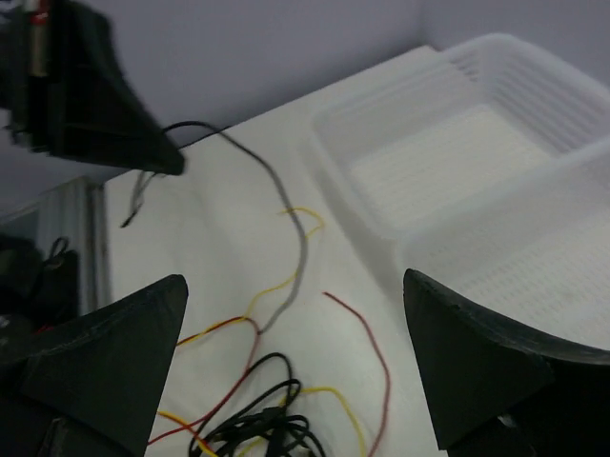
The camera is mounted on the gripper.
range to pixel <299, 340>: 46.5 centimeters
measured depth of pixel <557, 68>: 49.4 centimeters
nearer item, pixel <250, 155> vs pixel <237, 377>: pixel <237, 377>
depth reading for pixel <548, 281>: 43.6 centimeters
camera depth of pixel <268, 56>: 70.2 centimeters
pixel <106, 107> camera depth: 26.1 centimeters
